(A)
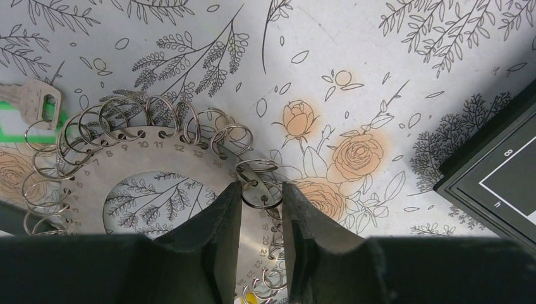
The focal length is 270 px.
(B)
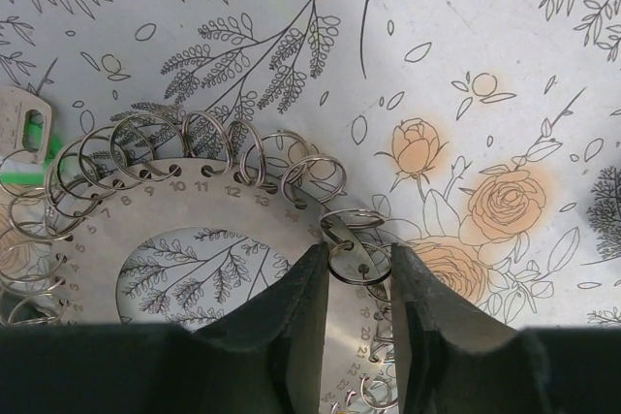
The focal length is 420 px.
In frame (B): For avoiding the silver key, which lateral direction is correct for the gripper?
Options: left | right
right
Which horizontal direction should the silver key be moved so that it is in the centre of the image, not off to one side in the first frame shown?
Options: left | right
right
